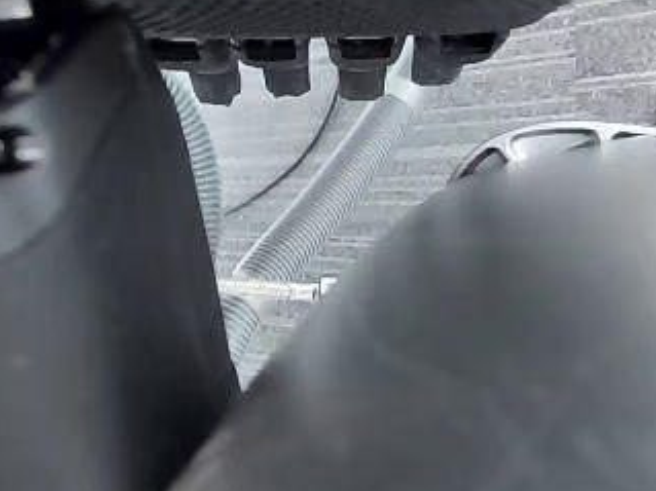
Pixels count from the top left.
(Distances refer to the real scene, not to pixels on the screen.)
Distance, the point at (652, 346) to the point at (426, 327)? My estimate is 2.6 centimeters.
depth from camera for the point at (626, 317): Depth: 7.8 centimeters.
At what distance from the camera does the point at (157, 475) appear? It's about 6.3 centimeters away.
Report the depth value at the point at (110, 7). It's 6.1 centimeters away.
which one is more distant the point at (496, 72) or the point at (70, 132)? The point at (496, 72), it's more distant.
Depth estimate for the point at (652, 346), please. Close to 7.4 centimeters.
